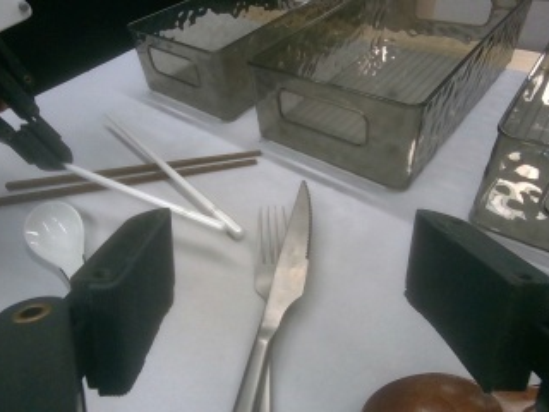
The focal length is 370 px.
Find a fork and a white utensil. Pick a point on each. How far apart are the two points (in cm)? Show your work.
Fork: pixel (271, 215), depth ≈ 29.2 cm
White utensil: pixel (54, 230), depth ≈ 29.3 cm
Gap in the image plane ≈ 17.2 cm
Depth gap = 29.3 − 29.2 = 0.1 cm
Total distance = √(gap in the image plane² + depth gap²) = √(17.2² + 0.1²) = 17.2 cm
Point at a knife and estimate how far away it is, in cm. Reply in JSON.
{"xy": [290, 270], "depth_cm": 23.3}
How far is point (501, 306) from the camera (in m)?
0.070
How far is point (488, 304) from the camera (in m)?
0.073
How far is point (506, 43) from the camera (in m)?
0.349
